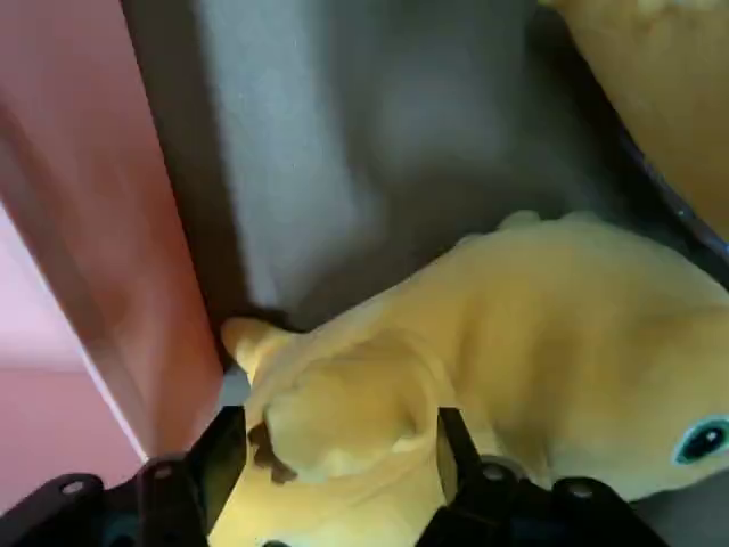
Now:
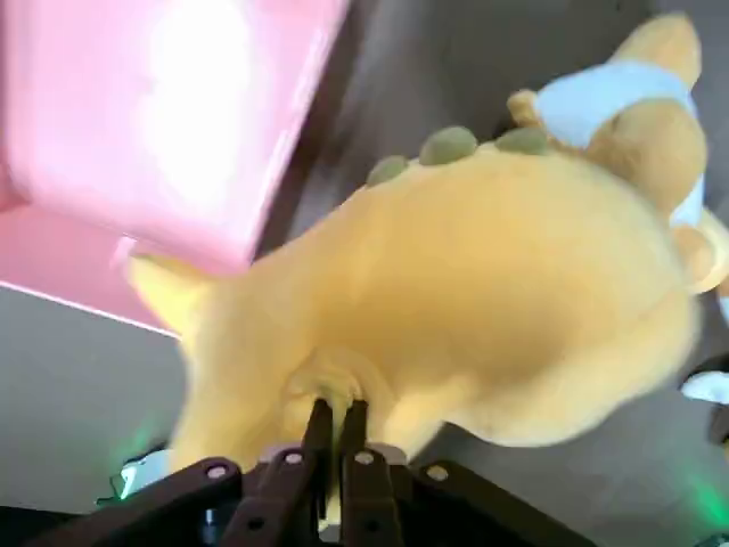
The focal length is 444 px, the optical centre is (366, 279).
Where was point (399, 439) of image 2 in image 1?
moved
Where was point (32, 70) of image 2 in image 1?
out of view
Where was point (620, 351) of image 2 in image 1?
out of view
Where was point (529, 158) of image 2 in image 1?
moved
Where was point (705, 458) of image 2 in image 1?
out of view
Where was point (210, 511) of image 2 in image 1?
on the gripper
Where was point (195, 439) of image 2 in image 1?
moved
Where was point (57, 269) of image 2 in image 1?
out of view
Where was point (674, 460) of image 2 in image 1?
out of view
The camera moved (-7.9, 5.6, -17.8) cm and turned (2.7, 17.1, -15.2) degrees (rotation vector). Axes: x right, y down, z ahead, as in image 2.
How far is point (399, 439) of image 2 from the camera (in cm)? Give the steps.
In image 1: it moved, so can't triangulate
Estimated depth ≈ 14.2 cm
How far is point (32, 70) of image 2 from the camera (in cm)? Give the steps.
In image 1: out of view, so can't triangulate
Estimated depth ≈ 34.1 cm
